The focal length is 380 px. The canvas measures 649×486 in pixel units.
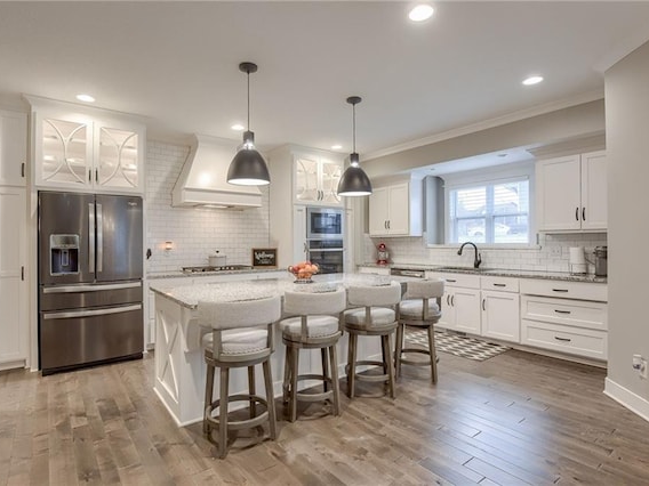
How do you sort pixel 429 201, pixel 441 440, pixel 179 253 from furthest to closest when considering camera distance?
pixel 429 201 → pixel 179 253 → pixel 441 440

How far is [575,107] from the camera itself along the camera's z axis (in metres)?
3.91

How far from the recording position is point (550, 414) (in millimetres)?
2841

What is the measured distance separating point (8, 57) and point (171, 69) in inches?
47.5

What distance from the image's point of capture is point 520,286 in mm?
4466

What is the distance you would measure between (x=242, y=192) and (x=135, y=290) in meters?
1.89

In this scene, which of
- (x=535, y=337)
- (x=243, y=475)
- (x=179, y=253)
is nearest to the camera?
(x=243, y=475)

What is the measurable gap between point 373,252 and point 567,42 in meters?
4.34

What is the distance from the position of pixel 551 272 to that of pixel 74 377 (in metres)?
5.42

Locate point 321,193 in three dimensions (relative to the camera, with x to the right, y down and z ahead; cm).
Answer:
(-5, -76, 580)

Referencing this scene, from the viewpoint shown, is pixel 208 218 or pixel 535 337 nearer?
pixel 535 337

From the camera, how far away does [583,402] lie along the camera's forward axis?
3060mm

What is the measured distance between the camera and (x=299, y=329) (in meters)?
2.76

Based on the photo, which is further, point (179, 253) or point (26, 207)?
point (179, 253)

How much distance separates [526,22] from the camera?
8.36ft

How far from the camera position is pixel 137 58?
2.90m

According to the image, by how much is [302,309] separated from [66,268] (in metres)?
2.74

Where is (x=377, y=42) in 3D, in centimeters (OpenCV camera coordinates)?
(38, -145, 275)

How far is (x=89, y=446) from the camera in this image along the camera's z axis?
2.35 m

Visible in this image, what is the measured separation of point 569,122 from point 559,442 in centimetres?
306

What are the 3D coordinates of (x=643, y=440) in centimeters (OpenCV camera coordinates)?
(201, 125, 246)

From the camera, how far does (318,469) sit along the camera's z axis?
2.13 meters

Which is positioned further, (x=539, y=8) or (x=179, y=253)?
(x=179, y=253)
